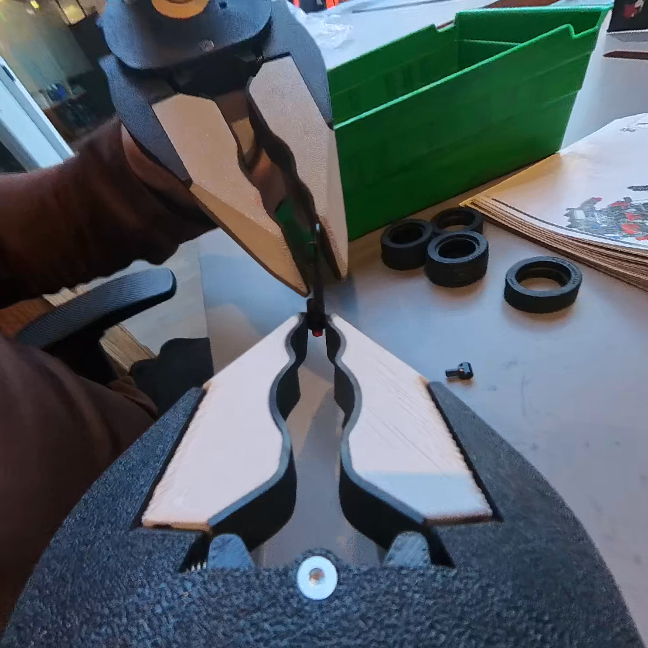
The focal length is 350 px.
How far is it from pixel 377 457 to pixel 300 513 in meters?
0.130

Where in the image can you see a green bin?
[468, 116]

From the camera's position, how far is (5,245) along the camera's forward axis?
0.990ft

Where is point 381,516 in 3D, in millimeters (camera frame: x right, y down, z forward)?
(11, 38, 66)

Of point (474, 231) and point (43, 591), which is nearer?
point (43, 591)

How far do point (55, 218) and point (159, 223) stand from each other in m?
0.094

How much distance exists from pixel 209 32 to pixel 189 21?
1.1 centimetres

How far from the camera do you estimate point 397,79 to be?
1.492 ft

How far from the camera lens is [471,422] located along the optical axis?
3.28 inches

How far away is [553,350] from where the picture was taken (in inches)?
8.14

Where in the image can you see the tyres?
(454, 258)

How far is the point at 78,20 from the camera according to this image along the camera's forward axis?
16.870 feet

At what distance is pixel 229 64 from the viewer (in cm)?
16.9

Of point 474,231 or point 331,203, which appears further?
point 474,231

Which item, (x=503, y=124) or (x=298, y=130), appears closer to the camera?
(x=298, y=130)

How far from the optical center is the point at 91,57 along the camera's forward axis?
5.152 m

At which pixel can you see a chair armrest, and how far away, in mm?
(96, 306), 444 mm

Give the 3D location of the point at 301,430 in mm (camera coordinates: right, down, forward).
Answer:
(-14, 68, 215)

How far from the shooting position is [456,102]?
296 mm

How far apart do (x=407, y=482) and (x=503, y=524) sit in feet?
0.059
